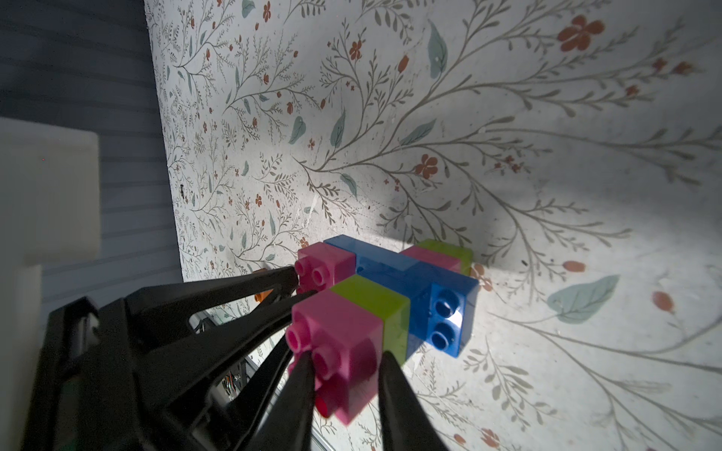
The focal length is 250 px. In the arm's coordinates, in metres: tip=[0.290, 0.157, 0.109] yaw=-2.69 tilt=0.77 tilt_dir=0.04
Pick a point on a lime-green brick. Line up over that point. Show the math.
Lime-green brick: pixel (369, 295)
Spot straight below the gripper: (352, 364)
Gap right in the image: about -0.007 m, after correcting for the viewing angle (in raw pixels, the point is right of the landing spot)
Gap up in the image: about 0.018 m
Image right, in the arm's axes = (cos(yaw), sin(yaw)) = (cos(-2.69), sin(-2.69)) = (-0.900, -0.436)
Image up, in the arm's axes = (-sin(yaw), cos(yaw)) = (0.436, -0.900)
Move = gap right * image right + gap up * image up = -0.007 * (-0.900, -0.436) + 0.018 * (0.436, -0.900) = (0.014, -0.013) m
Goal = tip + move = (0.290, 0.157) + (0.014, -0.013) = (0.304, 0.144) m
Distance to move = sqrt(0.014^2 + (-0.013)^2) = 0.019 m
Lined up to begin with (within 0.02 m)? 0.019 < 0.02, so yes
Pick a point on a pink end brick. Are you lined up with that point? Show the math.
Pink end brick: pixel (327, 264)
Spot straight below the gripper: (352, 364)
Gap right in the image: about -0.046 m
Gap up in the image: about 0.019 m
Image right, in the arm's axes = (cos(yaw), sin(yaw)) = (cos(-2.69), sin(-2.69)) = (-0.900, -0.436)
Image up, in the arm's axes = (-sin(yaw), cos(yaw)) = (0.436, -0.900)
Move = gap right * image right + gap up * image up = -0.046 * (-0.900, -0.436) + 0.019 * (0.436, -0.900) = (0.050, 0.003) m
Goal = tip + move = (0.290, 0.157) + (0.050, 0.003) = (0.340, 0.160) m
Distance to move = sqrt(0.050^2 + 0.003^2) = 0.050 m
Lined up (within 0.02 m)? 0.050 >= 0.02, so no
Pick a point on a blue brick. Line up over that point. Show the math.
Blue brick: pixel (442, 292)
Spot straight below the gripper: (352, 364)
Gap right in the image: about 0.014 m
Gap up in the image: about 0.017 m
Image right, in the arm's axes = (cos(yaw), sin(yaw)) = (cos(-2.69), sin(-2.69)) = (-0.900, -0.436)
Image up, in the arm's axes = (-sin(yaw), cos(yaw)) = (0.436, -0.900)
Move = gap right * image right + gap up * image up = 0.014 * (-0.900, -0.436) + 0.017 * (0.436, -0.900) = (-0.005, -0.021) m
Goal = tip + move = (0.290, 0.157) + (-0.005, -0.021) = (0.285, 0.136) m
Distance to move = sqrt((-0.005)^2 + (-0.021)^2) = 0.022 m
Lined up to begin with (within 0.02 m)? 0.022 >= 0.02, so no
